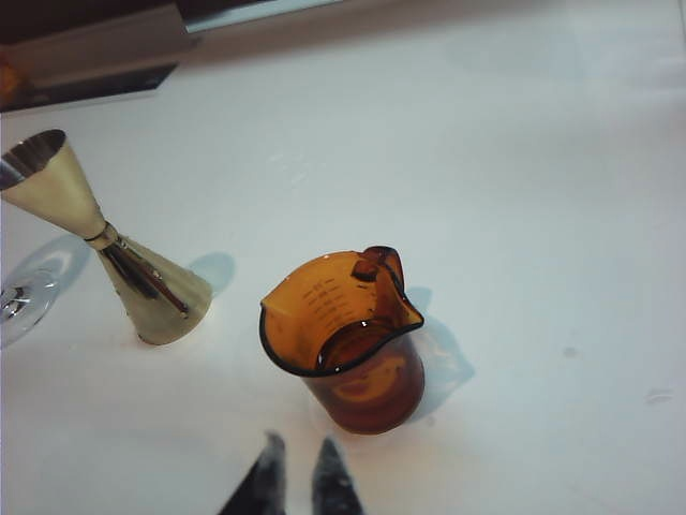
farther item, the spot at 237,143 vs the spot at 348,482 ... The spot at 237,143.
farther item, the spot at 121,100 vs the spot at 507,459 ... The spot at 121,100.
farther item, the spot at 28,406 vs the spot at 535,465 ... The spot at 28,406.
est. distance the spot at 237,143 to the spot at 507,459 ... 33.7 cm.
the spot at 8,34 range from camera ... 75.8 cm.
